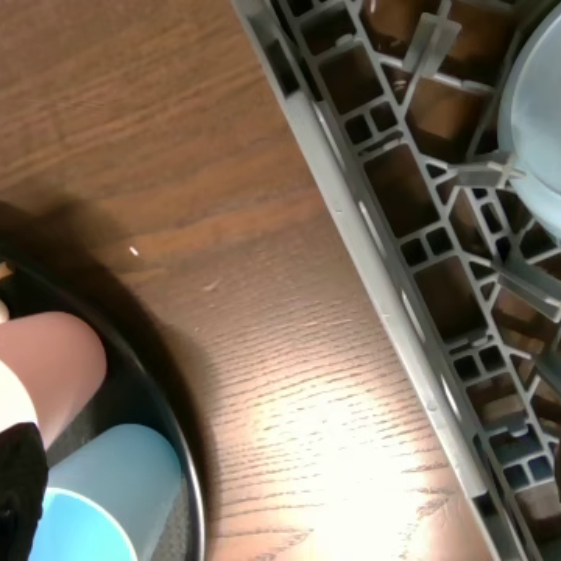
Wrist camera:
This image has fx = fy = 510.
[request] After mirroring the image left-to-right, on which side of the gripper, left or right, would the cup sit?
[reply] right
[request] Which direction, right or left, do you sweep the cup to get it farther from the gripper, as the camera sees it?
[reply] left
